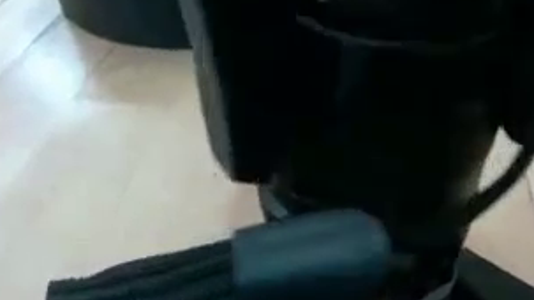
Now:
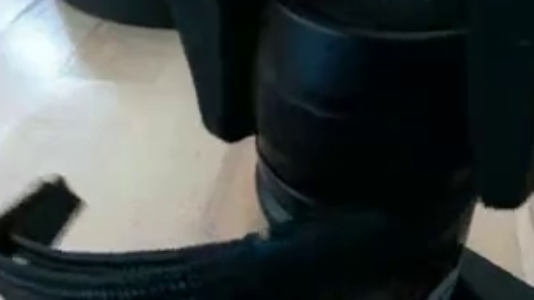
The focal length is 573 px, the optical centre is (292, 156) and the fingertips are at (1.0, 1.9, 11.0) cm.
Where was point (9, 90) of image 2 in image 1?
[26, 117]
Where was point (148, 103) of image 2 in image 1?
[166, 125]
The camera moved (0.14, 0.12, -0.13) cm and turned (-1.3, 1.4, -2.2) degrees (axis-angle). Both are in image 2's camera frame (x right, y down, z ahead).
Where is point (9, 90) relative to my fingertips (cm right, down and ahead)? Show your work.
Match in image 1: (26, 117)
Lens distortion: small
Corrected for the turn = (26, 117) rotated by (1.3, -1.4, 2.2) degrees = (10, 93)
Shift in y = 93 - 90 = 3 px, too small to triangulate
Estimated depth: about 23.2 cm
Right of the camera = (x - centre x) * depth / focal length = (9 - 292) * 23.2 / 573 = -11.5 cm
Down from the camera = (y - centre y) * depth / focal length = (90 - 156) * 23.2 / 573 = -2.7 cm
From the fingertips = (right, down, depth) - fingertips = (-11.5, -2.7, 23.2) - (1.0, 1.9, 11.0) = (-12.5, -4.6, 12.2) cm
Would the fingertips close on that exact spot? no
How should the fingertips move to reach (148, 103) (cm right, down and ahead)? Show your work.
Match in image 1: (166, 125)
Lens distortion: small
Corrected for the turn = (166, 125) rotated by (1.3, -1.4, 2.2) degrees = (153, 107)
Shift in x = 153 - 148 = 5 px, too small to triangulate
Estimated depth: about 22.4 cm
Right of the camera = (x - centre x) * depth / focal length = (148 - 292) * 22.4 / 573 = -5.6 cm
Down from the camera = (y - centre y) * depth / focal length = (103 - 156) * 22.4 / 573 = -2.1 cm
From the fingertips = (right, down, depth) - fingertips = (-5.6, -2.1, 22.4) - (1.0, 1.9, 11.0) = (-6.6, -4.0, 11.4) cm
Would the fingertips close on that exact spot? no
